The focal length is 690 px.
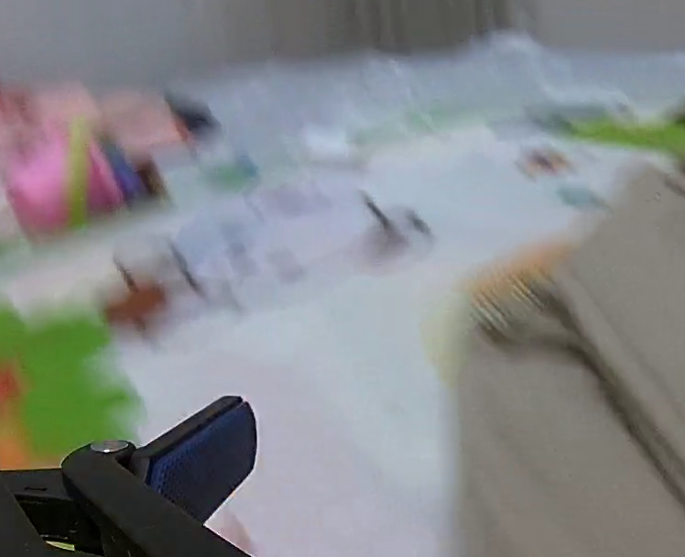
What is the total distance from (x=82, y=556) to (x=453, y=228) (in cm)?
45.7

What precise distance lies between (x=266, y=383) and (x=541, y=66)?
960mm

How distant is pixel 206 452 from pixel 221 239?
46.1 cm

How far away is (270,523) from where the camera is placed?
262 mm

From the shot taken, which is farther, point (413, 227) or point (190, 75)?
point (190, 75)

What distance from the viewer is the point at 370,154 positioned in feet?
2.445

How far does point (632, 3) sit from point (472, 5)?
54.6 cm

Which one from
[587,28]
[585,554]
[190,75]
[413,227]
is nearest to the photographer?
[585,554]

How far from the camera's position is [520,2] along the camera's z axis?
2116 mm

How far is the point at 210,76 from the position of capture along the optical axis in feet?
5.698

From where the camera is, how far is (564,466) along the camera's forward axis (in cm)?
24.7

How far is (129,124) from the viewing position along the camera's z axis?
0.982 meters

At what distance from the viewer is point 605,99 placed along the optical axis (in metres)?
0.837

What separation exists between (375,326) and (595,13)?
2.061 meters

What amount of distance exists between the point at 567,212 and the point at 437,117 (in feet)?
1.296

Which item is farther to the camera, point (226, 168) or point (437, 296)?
point (226, 168)

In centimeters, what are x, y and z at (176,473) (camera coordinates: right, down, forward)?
(-2.8, 3.2, 10.7)

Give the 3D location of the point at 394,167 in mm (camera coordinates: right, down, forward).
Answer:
(51, -112, 680)

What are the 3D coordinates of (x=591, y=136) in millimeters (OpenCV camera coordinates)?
(260, -150, 675)

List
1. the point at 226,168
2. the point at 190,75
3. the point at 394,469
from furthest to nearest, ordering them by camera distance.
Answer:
the point at 190,75 → the point at 226,168 → the point at 394,469

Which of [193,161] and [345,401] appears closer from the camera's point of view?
[345,401]

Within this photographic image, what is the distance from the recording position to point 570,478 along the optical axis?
241 mm

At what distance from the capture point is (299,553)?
245 mm
